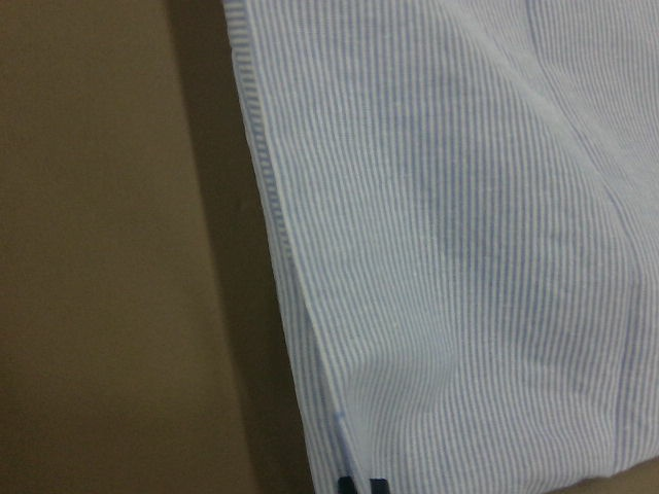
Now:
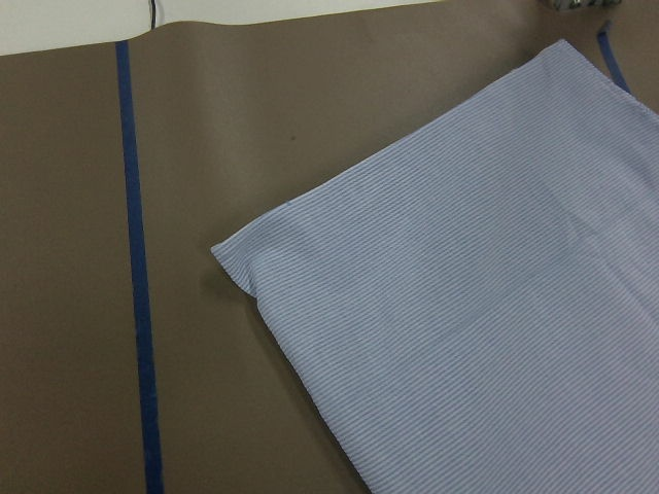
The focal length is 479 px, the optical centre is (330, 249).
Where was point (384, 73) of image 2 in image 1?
out of view
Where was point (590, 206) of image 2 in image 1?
out of view
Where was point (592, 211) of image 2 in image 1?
out of view
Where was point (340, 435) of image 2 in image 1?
out of view
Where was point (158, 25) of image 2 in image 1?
out of view
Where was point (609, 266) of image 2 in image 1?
out of view
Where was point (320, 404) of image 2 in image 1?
out of view
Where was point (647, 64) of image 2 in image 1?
out of view
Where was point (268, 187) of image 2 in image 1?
out of view
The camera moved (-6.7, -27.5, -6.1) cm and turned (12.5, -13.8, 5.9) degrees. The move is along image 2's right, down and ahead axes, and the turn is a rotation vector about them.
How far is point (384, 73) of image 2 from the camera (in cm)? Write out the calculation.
Same point in image 1: out of view, so can't triangulate
Estimated depth ≈ 38.7 cm
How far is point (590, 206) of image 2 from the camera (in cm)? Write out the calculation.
Same point in image 1: out of view, so can't triangulate
Estimated depth ≈ 35.1 cm
